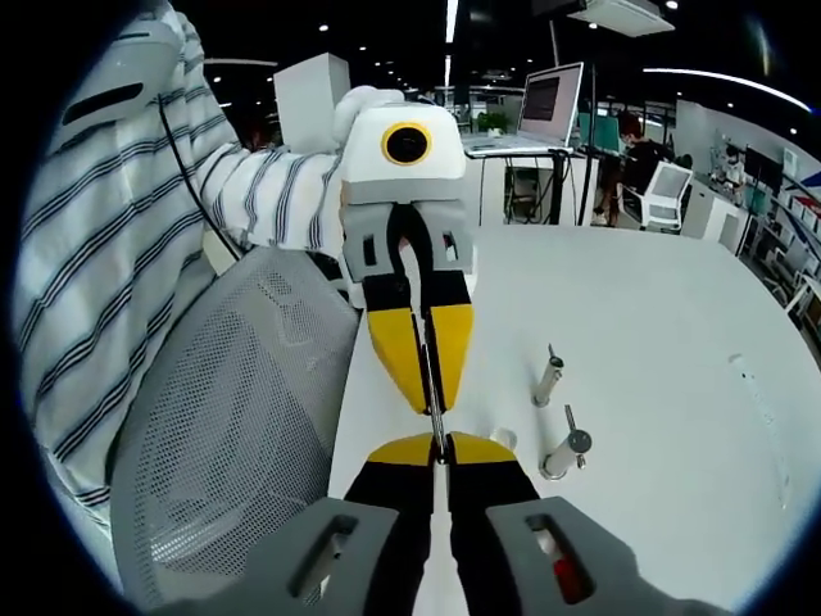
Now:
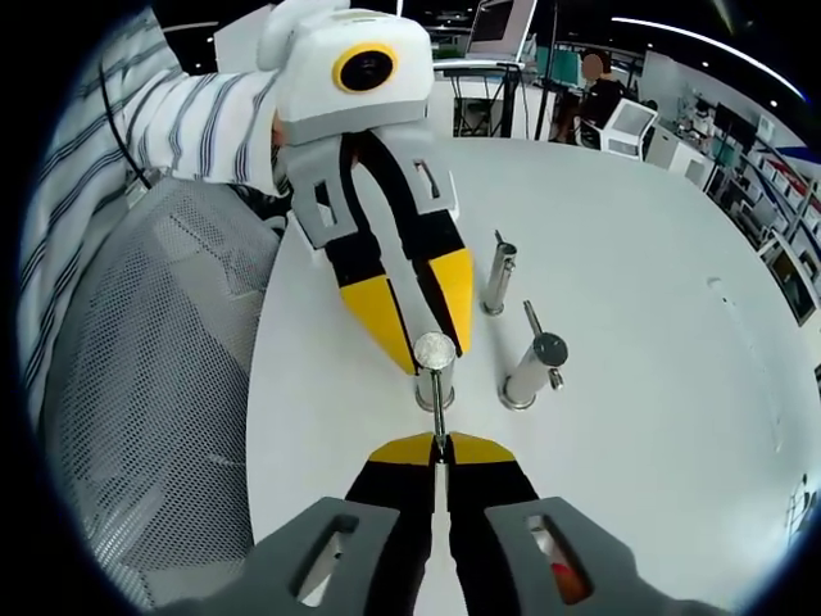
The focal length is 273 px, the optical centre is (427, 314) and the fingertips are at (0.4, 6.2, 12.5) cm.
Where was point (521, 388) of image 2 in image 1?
[557, 463]
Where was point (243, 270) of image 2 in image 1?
[325, 340]
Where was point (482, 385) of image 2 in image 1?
[527, 458]
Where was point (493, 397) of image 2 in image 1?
[534, 468]
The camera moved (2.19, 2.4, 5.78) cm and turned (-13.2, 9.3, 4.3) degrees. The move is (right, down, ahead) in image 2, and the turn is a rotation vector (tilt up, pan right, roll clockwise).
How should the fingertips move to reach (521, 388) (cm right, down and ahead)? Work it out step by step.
Same point in image 1: (557, 463)
Lens distortion: too large to triangulate
Depth by eye: about 14.7 cm
Right of the camera: about 5.4 cm
Down from the camera: about 4.3 cm
Offset = (right, down, depth) - fingertips = (5.4, 4.3, 14.7) - (0.4, 6.2, 12.5) = (5.0, -1.9, 2.2) cm
Would closing now pinch that exact spot? no
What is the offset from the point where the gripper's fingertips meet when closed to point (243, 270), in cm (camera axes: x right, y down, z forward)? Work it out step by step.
Same point in image 1: (325, 340)
Lens distortion: too large to triangulate
Depth by eye: about 24.3 cm
Right of the camera: about -19.9 cm
Down from the camera: about -4.8 cm
Offset = (right, down, depth) - fingertips = (-19.9, -4.8, 24.3) - (0.4, 6.2, 12.5) = (-20.3, -11.0, 11.8) cm
Would closing now pinch that exact spot? no
